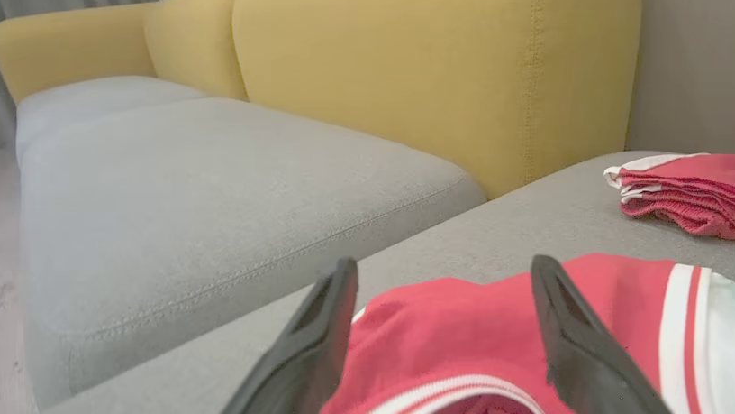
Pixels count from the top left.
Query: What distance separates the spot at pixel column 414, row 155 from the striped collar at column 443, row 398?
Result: ~22.7 inches
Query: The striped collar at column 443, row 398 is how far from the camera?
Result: ~5.5 inches
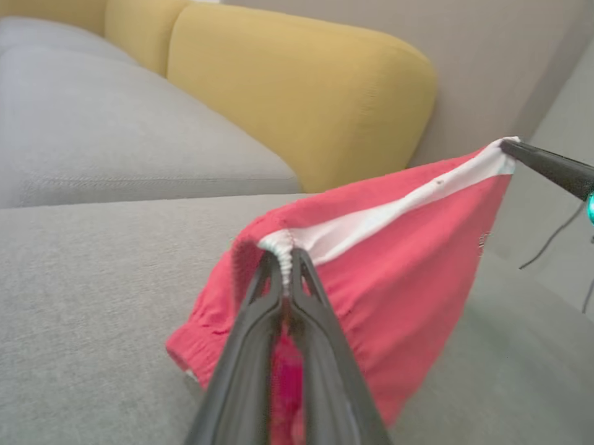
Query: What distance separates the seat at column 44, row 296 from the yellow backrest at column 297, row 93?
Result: ~28.8 inches
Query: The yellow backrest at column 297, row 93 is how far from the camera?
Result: ~31.0 inches
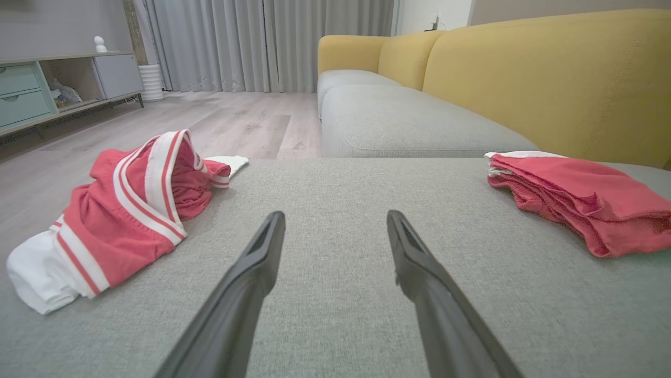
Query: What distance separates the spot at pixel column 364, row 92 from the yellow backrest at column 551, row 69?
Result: ~27.0 inches
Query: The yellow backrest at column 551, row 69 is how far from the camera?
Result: ~27.2 inches
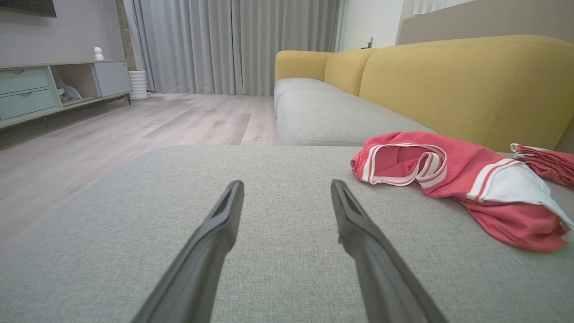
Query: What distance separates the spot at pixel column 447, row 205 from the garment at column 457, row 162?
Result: ~2.8 inches
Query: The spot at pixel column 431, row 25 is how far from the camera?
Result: ~52.1 inches
